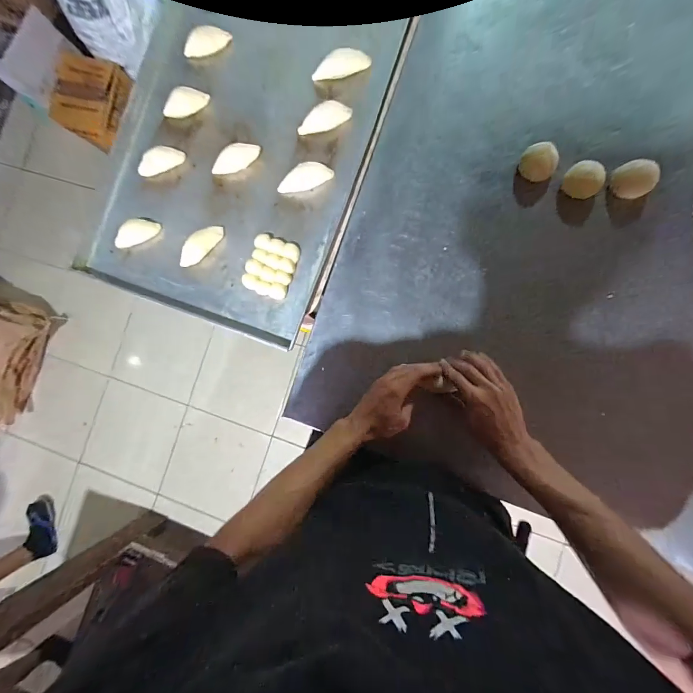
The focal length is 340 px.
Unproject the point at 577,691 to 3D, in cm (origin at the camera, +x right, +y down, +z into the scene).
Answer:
(19.4, 29.0, 28.5)

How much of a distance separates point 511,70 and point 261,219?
0.495m

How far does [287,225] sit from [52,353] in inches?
64.70

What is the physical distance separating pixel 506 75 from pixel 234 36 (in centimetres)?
49.3

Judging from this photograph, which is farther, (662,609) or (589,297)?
(589,297)

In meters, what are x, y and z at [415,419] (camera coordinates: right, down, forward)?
(0.109, 0.114, 0.530)

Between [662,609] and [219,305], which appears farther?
[219,305]

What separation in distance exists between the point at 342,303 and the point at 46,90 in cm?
175.2

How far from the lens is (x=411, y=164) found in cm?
56.3

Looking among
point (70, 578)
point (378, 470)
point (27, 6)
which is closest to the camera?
point (378, 470)

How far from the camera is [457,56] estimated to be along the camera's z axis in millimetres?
579

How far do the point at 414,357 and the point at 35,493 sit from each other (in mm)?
2181

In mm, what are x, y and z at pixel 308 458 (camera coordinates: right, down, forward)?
(-51, 150, 453)

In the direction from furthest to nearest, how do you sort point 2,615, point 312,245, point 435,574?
point 2,615 > point 312,245 > point 435,574

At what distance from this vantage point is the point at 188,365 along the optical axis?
2005 mm

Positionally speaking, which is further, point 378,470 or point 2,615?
point 2,615

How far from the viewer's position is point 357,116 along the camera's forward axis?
0.590 meters

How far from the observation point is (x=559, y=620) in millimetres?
319

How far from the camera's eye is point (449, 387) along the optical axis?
0.509 metres

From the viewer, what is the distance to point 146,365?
188.4 cm

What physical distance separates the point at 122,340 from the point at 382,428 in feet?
5.848

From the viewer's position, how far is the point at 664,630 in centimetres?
30.1

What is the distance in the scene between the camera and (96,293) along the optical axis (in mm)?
1652
